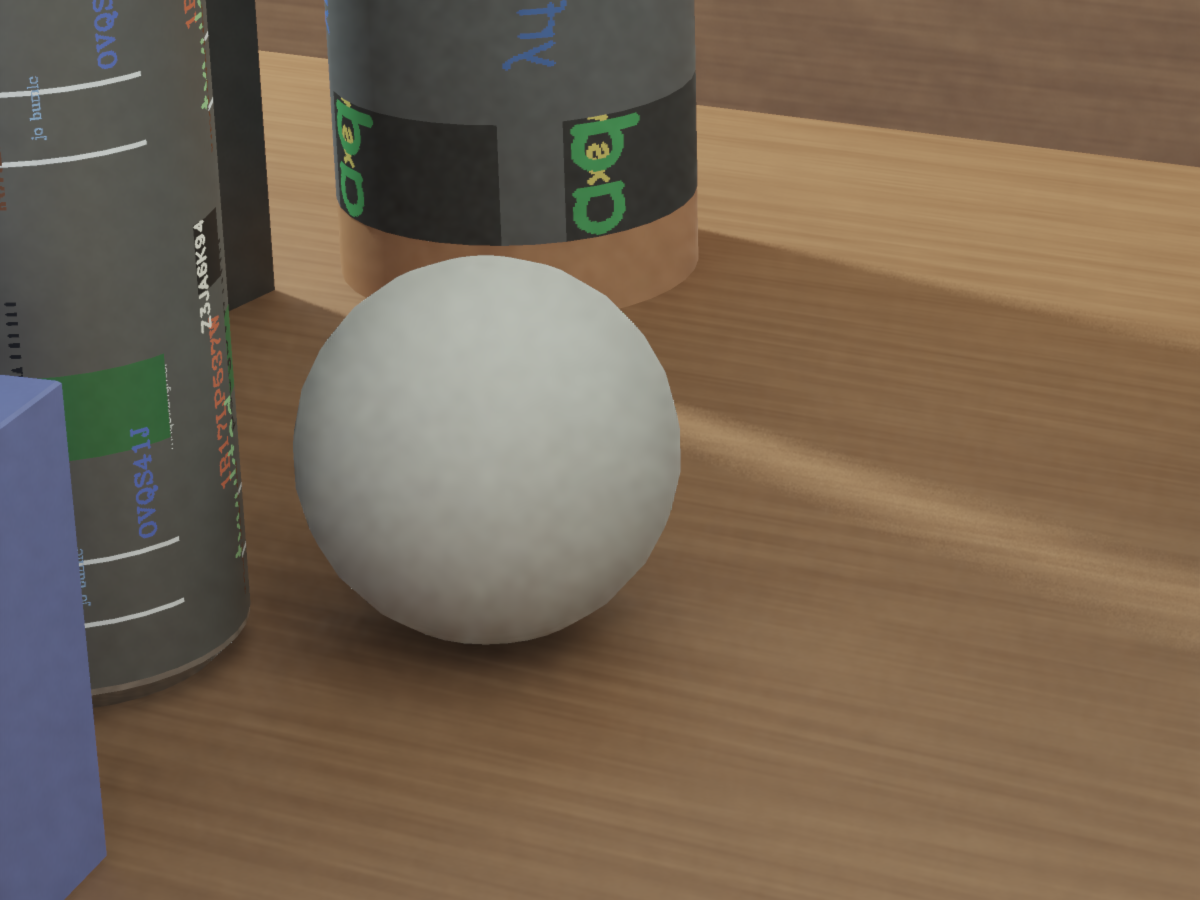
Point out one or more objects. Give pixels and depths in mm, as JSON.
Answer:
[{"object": "ball", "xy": [486, 450], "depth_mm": 466}]

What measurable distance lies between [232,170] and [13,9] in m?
0.189

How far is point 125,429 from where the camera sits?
46.6 centimetres

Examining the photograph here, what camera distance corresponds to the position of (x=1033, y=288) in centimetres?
63.5

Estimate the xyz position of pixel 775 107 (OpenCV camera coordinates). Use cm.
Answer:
(4.8, -9.4, 92.3)

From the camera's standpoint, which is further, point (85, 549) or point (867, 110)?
point (867, 110)

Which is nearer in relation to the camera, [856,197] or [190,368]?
[190,368]

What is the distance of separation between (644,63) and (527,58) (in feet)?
0.078

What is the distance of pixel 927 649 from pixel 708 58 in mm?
455

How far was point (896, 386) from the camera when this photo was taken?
1.938 feet

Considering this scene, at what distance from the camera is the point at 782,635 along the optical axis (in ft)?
1.640

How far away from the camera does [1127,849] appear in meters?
0.438

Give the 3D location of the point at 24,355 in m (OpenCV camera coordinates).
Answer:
(-0.078, -0.013, 0.458)

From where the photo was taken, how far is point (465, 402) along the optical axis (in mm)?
467

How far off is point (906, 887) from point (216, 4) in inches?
10.02

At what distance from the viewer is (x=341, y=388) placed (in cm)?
47.6

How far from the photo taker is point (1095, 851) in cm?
43.8

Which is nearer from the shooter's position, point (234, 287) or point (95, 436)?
point (95, 436)
